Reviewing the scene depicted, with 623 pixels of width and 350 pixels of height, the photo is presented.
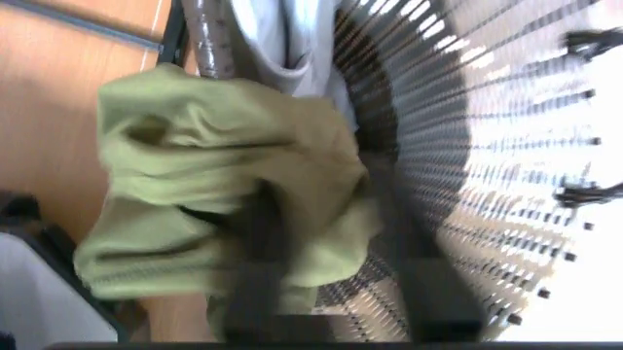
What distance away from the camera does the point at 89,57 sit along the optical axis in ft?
1.66

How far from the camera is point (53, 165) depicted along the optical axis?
503mm

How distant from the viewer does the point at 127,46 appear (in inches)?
20.56

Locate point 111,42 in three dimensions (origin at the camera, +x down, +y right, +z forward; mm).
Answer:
(-220, -325, 516)

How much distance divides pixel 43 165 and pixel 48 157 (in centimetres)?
1.6

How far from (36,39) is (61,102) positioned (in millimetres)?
100

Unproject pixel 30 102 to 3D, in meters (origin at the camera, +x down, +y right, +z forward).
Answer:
(-0.114, -0.433, 0.487)

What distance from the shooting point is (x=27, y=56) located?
483 mm

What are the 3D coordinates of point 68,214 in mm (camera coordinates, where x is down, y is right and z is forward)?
(64, -397, 518)

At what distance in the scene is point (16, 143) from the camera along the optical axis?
0.49 m

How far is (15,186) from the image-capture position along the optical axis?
0.49 meters

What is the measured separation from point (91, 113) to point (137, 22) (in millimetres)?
169

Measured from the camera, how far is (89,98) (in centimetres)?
51.2

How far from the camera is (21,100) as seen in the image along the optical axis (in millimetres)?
484

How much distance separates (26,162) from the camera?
49.2 cm
